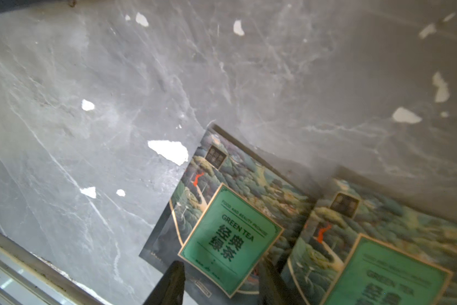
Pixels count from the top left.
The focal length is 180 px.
Aim at the green-labelled tea bag near (x=230, y=228) image vertical direction: up
